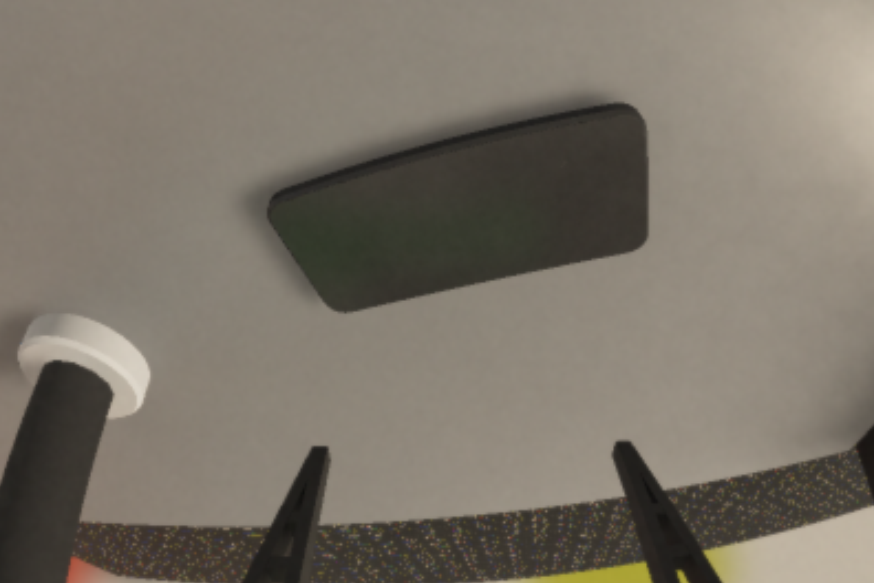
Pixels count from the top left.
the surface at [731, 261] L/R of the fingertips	right
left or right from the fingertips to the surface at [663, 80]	right
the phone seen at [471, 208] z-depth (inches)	7.8
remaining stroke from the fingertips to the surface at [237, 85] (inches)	3.4
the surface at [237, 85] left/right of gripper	left
